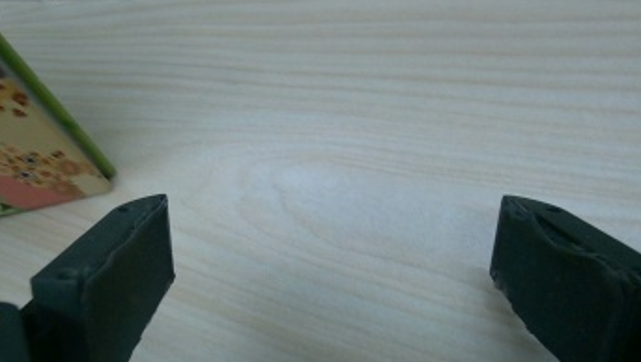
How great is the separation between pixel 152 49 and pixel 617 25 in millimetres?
193

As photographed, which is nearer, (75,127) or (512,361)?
(512,361)

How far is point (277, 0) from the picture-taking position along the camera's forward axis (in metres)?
0.198

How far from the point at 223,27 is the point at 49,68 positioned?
0.100 m

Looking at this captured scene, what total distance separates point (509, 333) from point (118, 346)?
8.8 centimetres

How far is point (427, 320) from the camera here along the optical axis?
107mm

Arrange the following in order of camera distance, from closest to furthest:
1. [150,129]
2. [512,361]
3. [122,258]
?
[122,258] → [512,361] → [150,129]

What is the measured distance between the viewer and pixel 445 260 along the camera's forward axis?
0.114 meters

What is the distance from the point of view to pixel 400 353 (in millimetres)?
103

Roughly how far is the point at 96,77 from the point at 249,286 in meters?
0.143

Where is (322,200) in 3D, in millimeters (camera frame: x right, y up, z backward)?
(0, -6, -132)

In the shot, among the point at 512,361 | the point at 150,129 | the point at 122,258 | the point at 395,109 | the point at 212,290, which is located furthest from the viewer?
the point at 150,129

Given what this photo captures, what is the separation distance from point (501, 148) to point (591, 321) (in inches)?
2.85

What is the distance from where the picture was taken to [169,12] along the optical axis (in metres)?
0.214

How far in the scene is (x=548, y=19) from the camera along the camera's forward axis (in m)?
0.155

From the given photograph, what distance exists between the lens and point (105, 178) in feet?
0.494

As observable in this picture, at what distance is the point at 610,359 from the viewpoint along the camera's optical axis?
0.064m

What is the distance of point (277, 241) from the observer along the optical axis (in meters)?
0.127

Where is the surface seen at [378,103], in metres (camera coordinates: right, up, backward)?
(0.021, 0.028, -0.149)

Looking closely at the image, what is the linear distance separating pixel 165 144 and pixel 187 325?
0.075m

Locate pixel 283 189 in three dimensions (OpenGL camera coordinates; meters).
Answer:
(-0.013, -0.003, -0.137)

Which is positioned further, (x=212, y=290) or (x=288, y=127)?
(x=288, y=127)

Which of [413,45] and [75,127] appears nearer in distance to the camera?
[75,127]
